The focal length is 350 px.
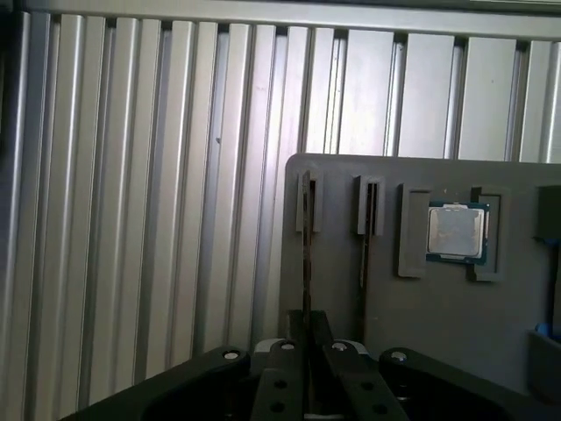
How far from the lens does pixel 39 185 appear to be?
0.241 meters

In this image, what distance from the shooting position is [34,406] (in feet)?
0.803

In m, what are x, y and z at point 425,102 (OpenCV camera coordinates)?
(0.095, -0.073, 0.225)

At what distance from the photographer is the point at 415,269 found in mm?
213

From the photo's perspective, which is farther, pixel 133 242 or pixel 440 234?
pixel 133 242

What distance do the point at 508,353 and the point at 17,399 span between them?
1.108 ft

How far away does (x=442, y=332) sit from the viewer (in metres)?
0.221

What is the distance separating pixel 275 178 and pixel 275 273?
0.207ft

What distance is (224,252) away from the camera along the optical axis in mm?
234

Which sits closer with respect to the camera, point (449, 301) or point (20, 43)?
point (449, 301)

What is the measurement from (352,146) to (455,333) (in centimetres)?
13.7

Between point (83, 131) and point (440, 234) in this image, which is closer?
point (440, 234)

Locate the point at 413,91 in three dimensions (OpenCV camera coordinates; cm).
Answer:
(8.7, -8.0, 22.6)

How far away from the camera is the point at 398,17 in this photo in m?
0.227

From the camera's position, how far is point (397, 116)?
0.744ft

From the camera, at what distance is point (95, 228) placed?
0.240m

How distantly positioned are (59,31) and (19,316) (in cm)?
20.4
